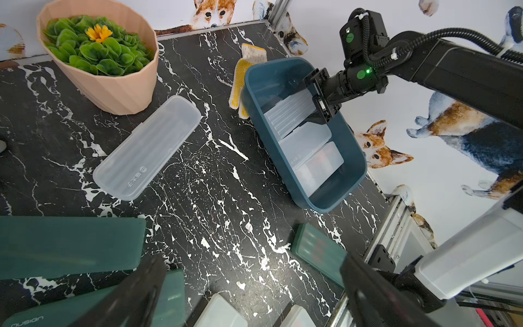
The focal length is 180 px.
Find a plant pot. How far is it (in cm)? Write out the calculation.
Position in the image: (122, 94)
Endpoints: (70, 79), (141, 15)
Span in the image = sqrt((141 - 70)^2 + (79 - 15)^2) = 96 px
True span: about 13.9 cm
Depth = focal length * true span / span in the image = 180 * 13.9 / 96 = 26.1 cm
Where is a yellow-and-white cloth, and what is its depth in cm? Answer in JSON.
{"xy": [253, 53], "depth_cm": 52.9}
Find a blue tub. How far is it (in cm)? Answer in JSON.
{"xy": [273, 78], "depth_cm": 49.2}
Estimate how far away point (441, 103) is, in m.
0.446
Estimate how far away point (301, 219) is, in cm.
43.9
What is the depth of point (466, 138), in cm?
44.2
